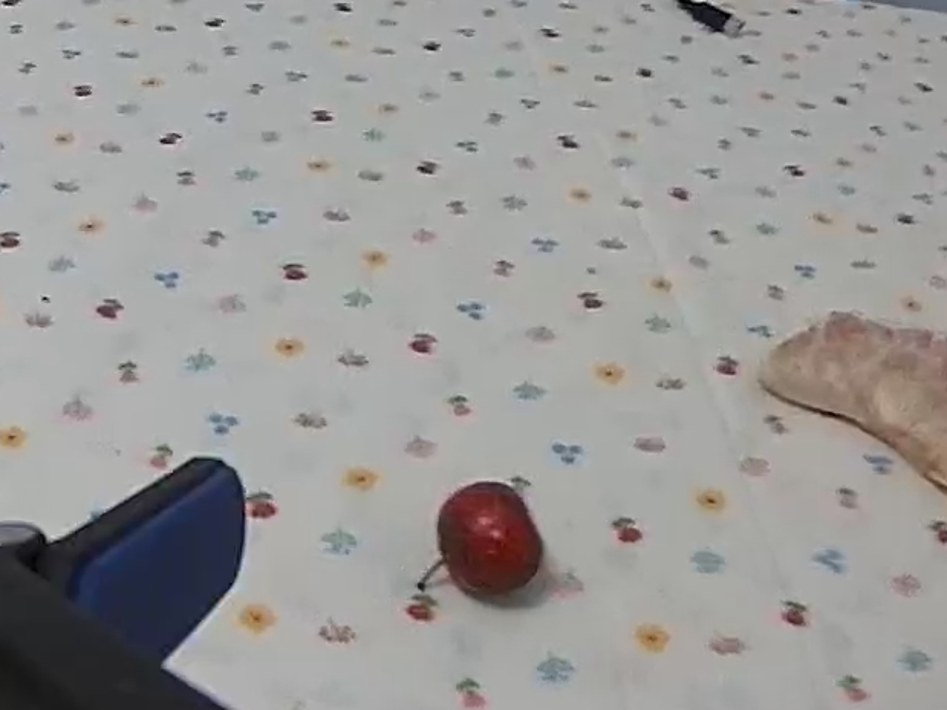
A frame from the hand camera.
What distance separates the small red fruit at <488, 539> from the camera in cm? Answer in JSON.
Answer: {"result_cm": 24.1}
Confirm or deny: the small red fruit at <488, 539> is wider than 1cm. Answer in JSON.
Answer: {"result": true}
